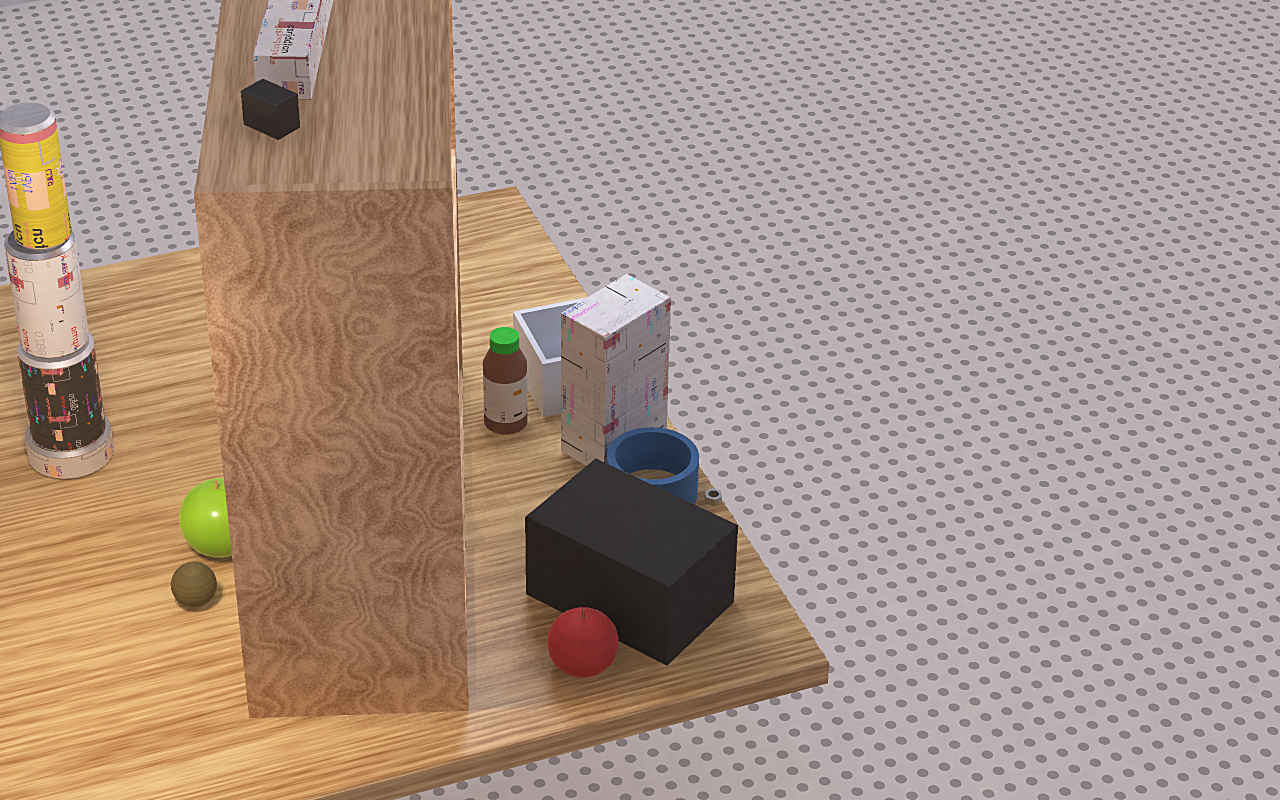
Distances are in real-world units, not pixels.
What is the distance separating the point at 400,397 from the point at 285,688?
0.340 metres

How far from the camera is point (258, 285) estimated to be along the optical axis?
1950 mm

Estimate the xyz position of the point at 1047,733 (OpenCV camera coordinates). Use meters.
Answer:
(0.546, 0.447, 3.335)

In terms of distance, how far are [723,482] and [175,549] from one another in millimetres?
1455

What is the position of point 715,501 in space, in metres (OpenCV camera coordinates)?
(0.075, 0.101, 2.476)

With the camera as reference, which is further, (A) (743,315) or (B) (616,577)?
(A) (743,315)

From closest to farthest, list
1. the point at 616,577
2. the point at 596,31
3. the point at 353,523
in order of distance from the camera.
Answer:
the point at 353,523 → the point at 616,577 → the point at 596,31

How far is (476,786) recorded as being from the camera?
10.623 feet

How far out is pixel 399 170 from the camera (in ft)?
6.324

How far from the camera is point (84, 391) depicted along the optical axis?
243.9 centimetres

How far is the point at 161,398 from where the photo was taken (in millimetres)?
2604

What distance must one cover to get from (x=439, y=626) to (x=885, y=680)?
4.421ft

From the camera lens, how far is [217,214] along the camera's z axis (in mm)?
1908

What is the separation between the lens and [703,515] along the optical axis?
231.6cm

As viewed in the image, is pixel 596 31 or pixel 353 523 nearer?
pixel 353 523

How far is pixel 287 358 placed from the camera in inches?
78.51

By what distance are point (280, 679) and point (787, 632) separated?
18.71 inches
